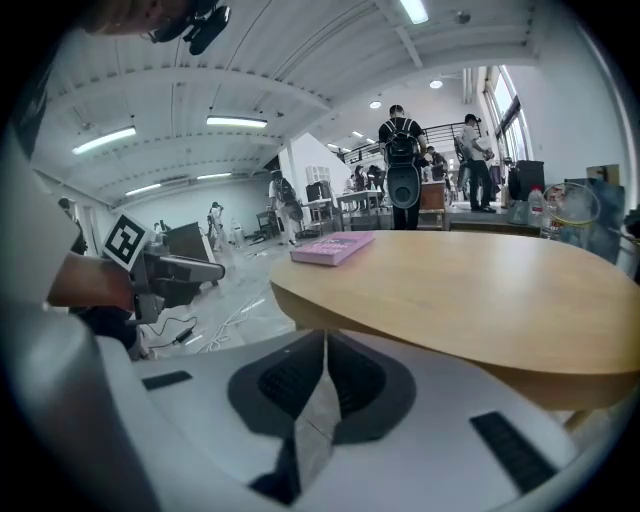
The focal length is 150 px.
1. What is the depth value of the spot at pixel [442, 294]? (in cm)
18 cm.
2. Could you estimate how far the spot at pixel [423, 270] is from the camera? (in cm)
25 cm.
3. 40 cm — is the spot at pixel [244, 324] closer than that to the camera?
Nope.
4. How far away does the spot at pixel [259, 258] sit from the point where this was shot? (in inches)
94 in.
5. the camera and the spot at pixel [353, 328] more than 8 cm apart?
Yep.
